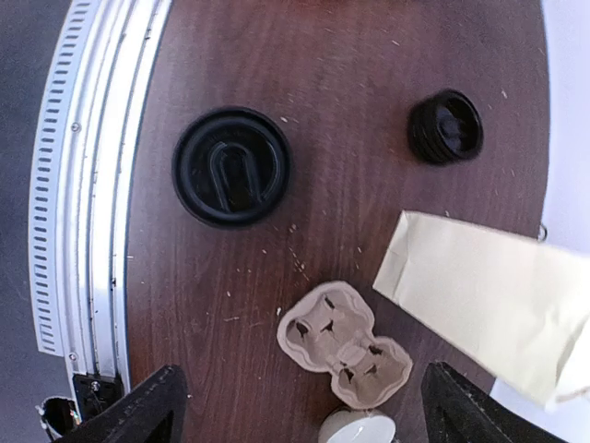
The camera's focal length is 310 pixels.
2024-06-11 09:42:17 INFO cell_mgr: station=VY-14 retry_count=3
After going 14 cm forward, am I still short of the cardboard cup carrier at column 343, row 344? Write 1 for yes and 0 for no.
Answer:
1
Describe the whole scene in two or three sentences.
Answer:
A dark brown wood-look tabletop fills most of the view, with a slotted silver metal rail running along its left side. On it are a round black disc-like item, a smaller black ring-shaped piece, a beige molded pulp carrier and a cream paper item, with a white cup-like object near the bottom. Dark gripper fingers poke in at the bottom edge.
State whether the cardboard cup carrier at column 343, row 344 appears left or right of the gripper.
Answer:
right
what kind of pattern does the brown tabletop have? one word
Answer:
Woodgrain
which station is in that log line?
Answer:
Station VY-14
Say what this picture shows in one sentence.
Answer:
A wrist-camera view of a dark wooden surface holding a molded pulp carrier, a paper bag or sheet, a white cup-like item and two round black objects, with a metal rail on the left.
